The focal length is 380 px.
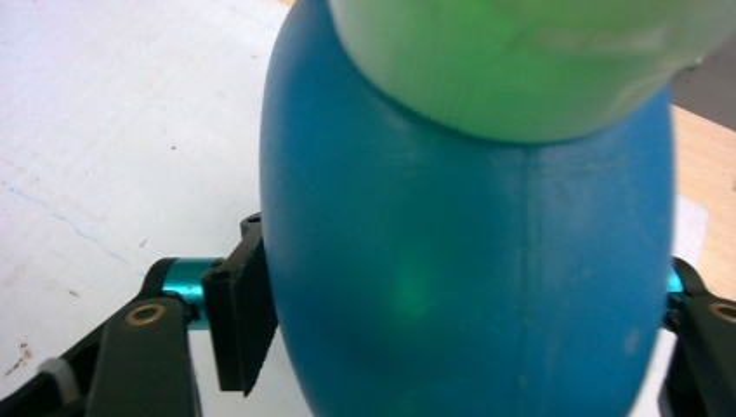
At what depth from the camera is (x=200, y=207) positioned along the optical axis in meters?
0.212

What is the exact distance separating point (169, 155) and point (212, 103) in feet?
0.143

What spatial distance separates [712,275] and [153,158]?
0.348 meters

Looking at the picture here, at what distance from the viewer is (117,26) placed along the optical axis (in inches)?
10.34

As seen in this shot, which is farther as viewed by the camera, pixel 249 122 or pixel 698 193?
pixel 698 193

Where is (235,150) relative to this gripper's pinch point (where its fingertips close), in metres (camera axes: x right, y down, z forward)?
(-0.089, -0.041, 0.115)

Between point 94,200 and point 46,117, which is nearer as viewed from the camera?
point 94,200

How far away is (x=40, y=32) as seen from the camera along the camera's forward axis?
257 mm

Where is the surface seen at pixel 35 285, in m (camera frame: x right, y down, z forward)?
(-0.169, 0.040, 0.191)

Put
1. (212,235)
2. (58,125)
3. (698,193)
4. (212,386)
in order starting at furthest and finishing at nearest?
(698,193), (58,125), (212,235), (212,386)

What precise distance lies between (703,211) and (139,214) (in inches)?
13.35

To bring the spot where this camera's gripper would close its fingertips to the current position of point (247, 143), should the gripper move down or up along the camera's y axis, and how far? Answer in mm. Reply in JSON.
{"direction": "up", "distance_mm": 46}

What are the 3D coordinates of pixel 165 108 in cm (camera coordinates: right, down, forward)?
(-12.7, -6.3, 23.7)

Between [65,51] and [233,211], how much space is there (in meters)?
0.172

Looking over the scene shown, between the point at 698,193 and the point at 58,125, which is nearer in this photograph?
the point at 58,125

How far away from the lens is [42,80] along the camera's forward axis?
0.793ft

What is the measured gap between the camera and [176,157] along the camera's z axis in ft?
0.734

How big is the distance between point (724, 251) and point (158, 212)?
0.347 meters

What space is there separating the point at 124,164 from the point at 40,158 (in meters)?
0.049

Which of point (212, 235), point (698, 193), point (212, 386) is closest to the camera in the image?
point (212, 386)

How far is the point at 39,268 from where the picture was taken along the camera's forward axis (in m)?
0.195

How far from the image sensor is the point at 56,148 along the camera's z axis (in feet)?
0.731

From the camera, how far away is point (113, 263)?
0.647ft

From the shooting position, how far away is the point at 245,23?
0.882 feet

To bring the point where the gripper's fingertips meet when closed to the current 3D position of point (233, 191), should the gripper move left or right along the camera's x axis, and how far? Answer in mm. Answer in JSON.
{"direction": "left", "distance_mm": 86}

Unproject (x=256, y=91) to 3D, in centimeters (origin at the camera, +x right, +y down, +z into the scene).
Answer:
(-7.3, -7.6, 24.5)

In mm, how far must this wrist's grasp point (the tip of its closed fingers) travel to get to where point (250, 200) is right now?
127
